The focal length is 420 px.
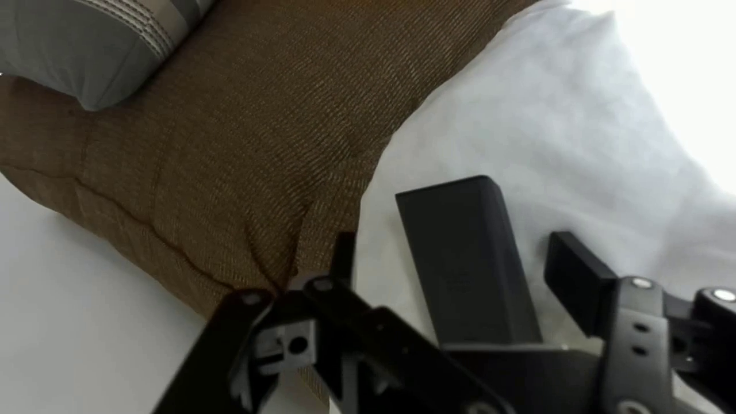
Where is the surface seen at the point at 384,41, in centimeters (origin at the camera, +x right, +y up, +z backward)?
(1.1, 14.4, -36.3)

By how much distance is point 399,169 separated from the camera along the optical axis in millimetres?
217

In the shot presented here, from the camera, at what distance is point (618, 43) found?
0.620 ft

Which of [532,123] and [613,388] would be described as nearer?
[613,388]

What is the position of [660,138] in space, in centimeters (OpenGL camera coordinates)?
(11.2, 2.7, -16.4)

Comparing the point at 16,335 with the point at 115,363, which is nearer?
the point at 115,363

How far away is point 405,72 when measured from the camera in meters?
0.36

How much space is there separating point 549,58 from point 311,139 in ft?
0.60

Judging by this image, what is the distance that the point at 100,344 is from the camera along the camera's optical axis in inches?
21.90

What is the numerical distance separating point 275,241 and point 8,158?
53.2 centimetres

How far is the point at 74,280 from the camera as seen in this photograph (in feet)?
2.04

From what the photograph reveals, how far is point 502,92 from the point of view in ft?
0.67

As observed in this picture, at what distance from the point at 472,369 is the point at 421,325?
11.3 cm

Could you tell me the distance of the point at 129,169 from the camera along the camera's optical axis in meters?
0.40

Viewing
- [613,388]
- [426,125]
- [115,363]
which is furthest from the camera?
[115,363]

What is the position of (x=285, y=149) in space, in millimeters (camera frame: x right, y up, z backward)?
(-65, 45, -320)

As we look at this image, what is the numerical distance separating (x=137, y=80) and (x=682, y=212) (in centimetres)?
42.2

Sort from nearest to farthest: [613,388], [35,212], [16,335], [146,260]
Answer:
[613,388] < [146,260] < [16,335] < [35,212]

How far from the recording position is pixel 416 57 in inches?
14.37

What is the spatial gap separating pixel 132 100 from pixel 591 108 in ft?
1.30

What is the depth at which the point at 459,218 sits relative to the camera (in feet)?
0.58

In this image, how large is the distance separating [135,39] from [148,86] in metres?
0.04

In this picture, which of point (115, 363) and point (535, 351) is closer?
point (535, 351)
